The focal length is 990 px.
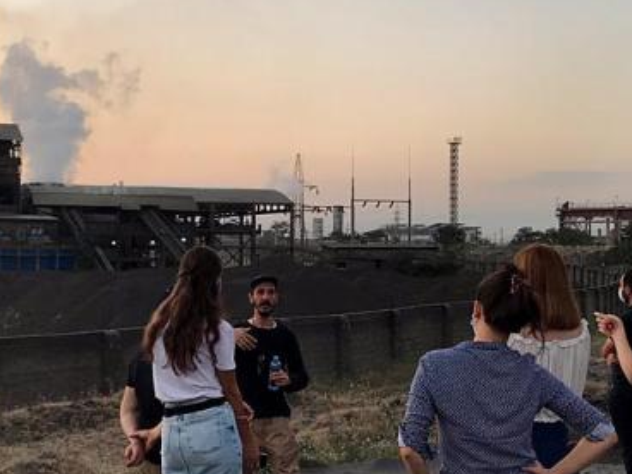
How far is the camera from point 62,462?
37.2 ft

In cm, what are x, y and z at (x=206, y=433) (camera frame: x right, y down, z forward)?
(-46, 83, 415)

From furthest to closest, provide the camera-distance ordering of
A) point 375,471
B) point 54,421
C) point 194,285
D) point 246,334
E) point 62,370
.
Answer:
1. point 62,370
2. point 54,421
3. point 375,471
4. point 246,334
5. point 194,285

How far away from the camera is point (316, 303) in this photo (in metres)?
29.4

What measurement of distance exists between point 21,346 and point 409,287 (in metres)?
20.2

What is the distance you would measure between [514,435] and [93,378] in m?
15.1

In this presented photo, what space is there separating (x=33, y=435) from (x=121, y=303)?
52.6 feet

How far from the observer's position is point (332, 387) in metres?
18.5

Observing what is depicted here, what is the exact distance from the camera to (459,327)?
83.3ft

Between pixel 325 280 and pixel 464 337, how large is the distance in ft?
21.1

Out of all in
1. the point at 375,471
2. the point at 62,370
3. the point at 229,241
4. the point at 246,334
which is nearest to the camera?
the point at 246,334

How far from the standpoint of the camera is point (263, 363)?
579cm

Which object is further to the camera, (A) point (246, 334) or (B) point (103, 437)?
(B) point (103, 437)

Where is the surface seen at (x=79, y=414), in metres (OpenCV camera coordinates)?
(-3.66, 2.76, 15.00)

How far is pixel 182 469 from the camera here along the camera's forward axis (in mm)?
4178

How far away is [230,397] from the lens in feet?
14.0

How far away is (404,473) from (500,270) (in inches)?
248

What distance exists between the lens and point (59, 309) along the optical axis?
3138cm

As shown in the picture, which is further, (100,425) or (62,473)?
(100,425)

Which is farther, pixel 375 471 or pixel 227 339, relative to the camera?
pixel 375 471

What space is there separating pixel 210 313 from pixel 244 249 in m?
60.3

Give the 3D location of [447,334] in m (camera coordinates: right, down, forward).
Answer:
(3.19, 2.38, 24.66)

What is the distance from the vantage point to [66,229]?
2070 inches
